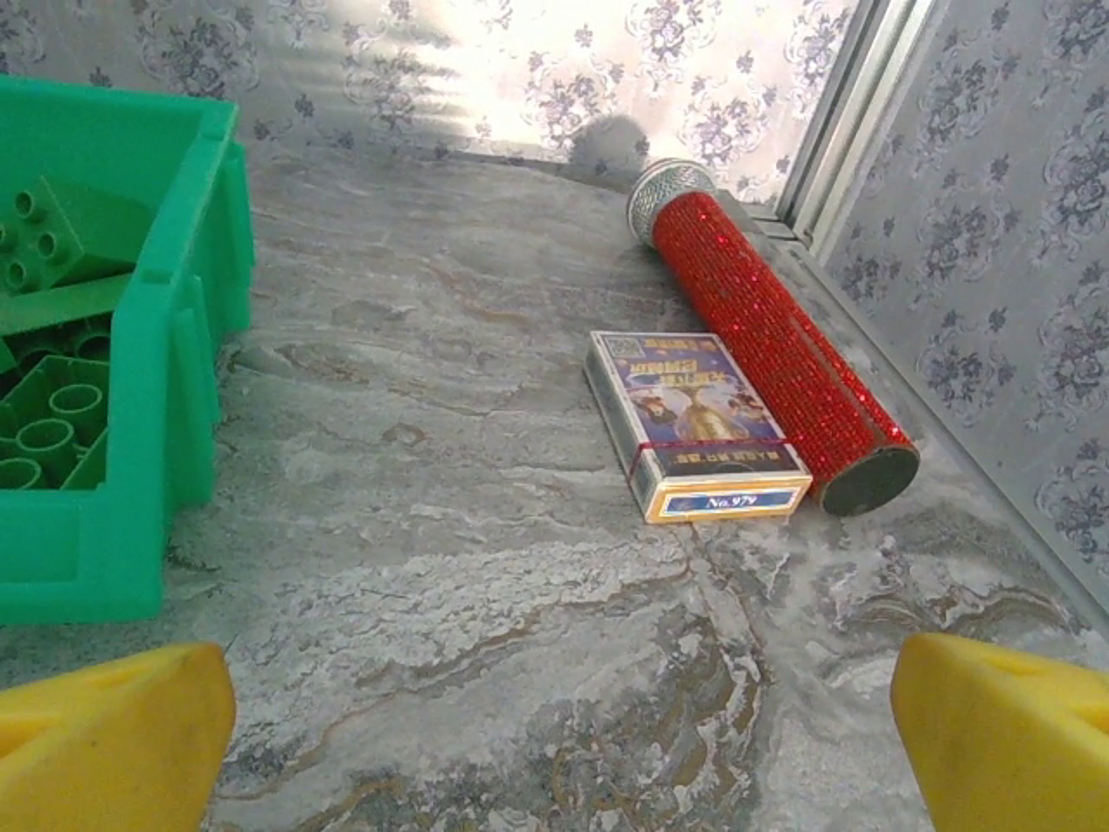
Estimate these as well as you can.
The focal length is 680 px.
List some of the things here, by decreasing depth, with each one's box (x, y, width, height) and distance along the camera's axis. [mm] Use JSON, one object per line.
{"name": "playing card box", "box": [586, 331, 225, 192], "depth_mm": 241}
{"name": "red glitter microphone", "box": [627, 159, 293, 358], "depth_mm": 227}
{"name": "green toy brick", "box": [7, 314, 106, 62], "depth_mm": 216}
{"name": "green toy brick", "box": [0, 177, 152, 118], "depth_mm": 213}
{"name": "green toy brick", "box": [0, 274, 132, 64], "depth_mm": 203}
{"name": "green toy brick", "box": [0, 355, 109, 136], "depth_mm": 188}
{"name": "green plastic bin", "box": [0, 76, 255, 548], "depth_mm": 179}

